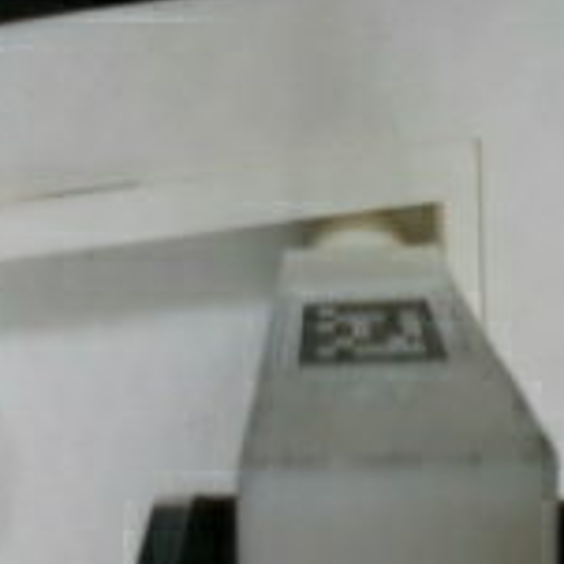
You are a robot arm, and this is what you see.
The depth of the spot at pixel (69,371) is 0.154 metres.
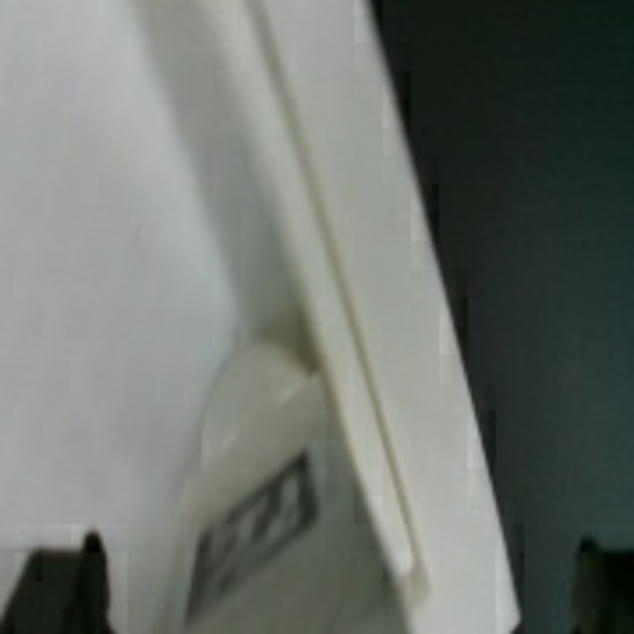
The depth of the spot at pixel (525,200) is 0.163 metres.
